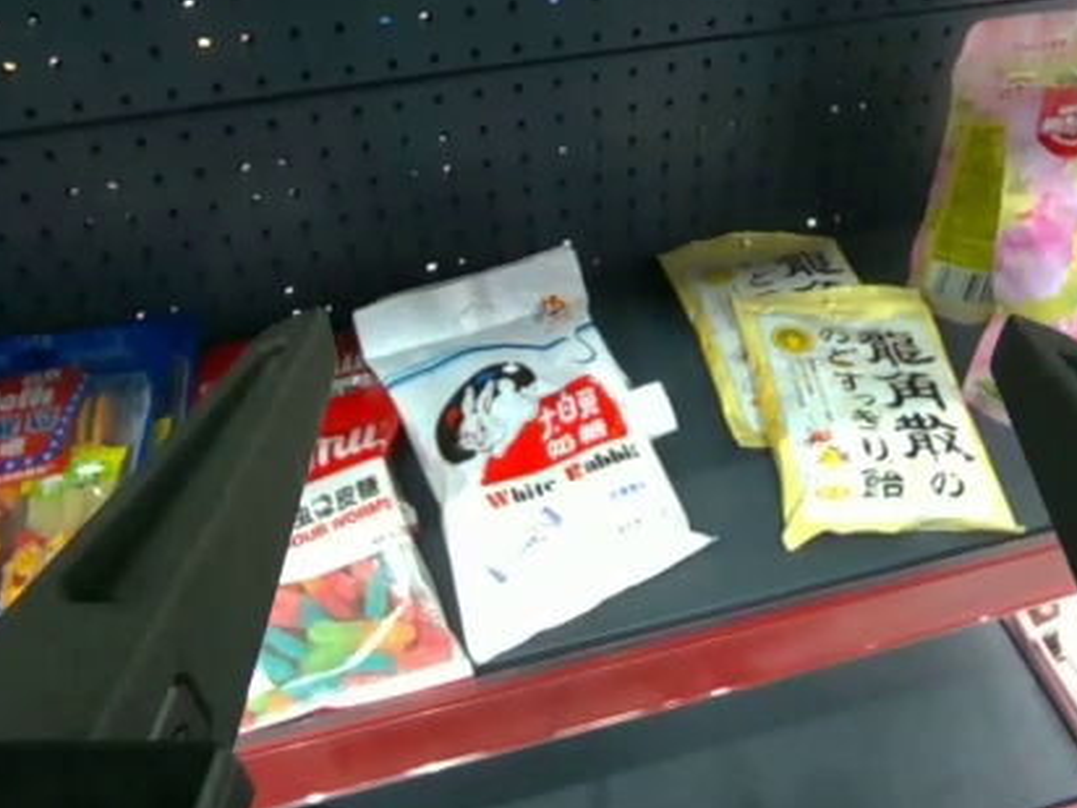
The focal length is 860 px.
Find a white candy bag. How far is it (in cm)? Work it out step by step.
Position in the image: (531, 461)
Endpoints: (428, 485), (668, 402)
Size in pixels = sqrt((668 - 428)^2 + (485 - 402)^2) = 254 px
Physical size: about 14.8 cm
Depth = focal length * physical size / size in pixels = 860 * 14.8 / 254 = 50.1 cm
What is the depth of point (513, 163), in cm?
57.2
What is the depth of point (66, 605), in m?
0.077
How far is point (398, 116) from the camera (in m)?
0.530
